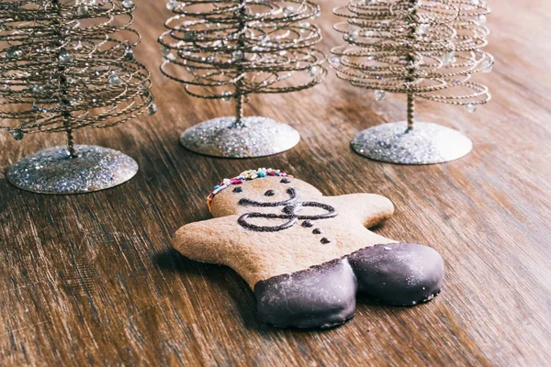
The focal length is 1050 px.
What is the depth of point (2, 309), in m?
0.388
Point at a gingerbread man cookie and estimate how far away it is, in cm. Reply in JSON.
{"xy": [308, 250], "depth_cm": 39.9}
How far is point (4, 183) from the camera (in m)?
0.483
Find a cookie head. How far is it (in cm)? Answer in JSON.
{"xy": [258, 192], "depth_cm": 44.3}
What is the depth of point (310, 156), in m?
0.516
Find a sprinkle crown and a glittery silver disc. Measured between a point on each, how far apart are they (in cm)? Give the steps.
Sprinkle crown: at (244, 178), depth ≈ 45.7 cm
Glittery silver disc: at (72, 170), depth ≈ 48.2 cm
Gap across the image ≈ 8.0 cm
Depth gap = 48.2 − 45.7 = 2.5 cm
Straight-line distance = √(gap across the image² + depth gap²) = √(8.0² + 2.5²) = 8.4 cm
